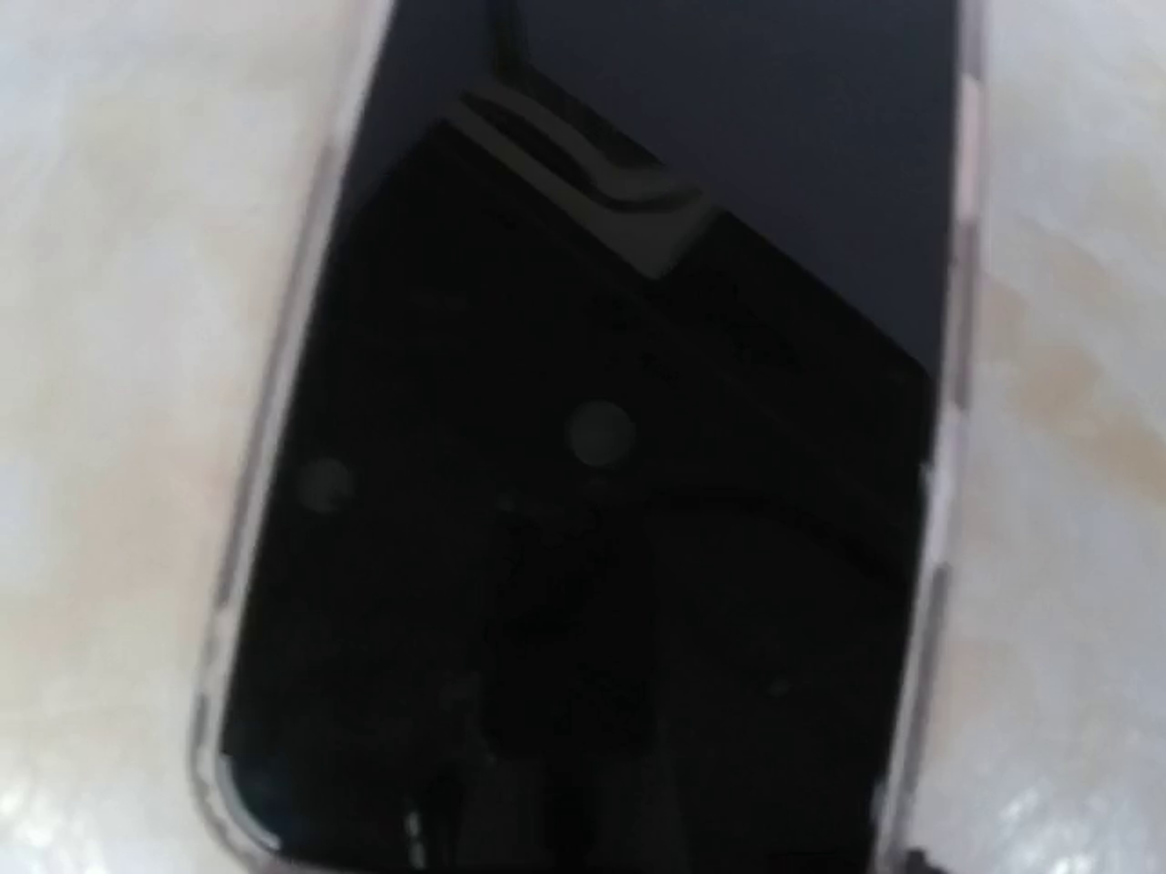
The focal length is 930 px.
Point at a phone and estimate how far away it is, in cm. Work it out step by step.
Position in the image: (569, 605)
Edges: (260, 415), (933, 453)
Size in the image = √((933 − 260)² + (453 − 415)²) = 674 px
Physical size ≈ 7.7 cm
Distance from the camera = focal length × physical size ÷ size in the image = 930 × 7.7 ÷ 674 = 10.6 cm
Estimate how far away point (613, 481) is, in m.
0.10
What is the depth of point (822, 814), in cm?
9.4
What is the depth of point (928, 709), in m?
0.10
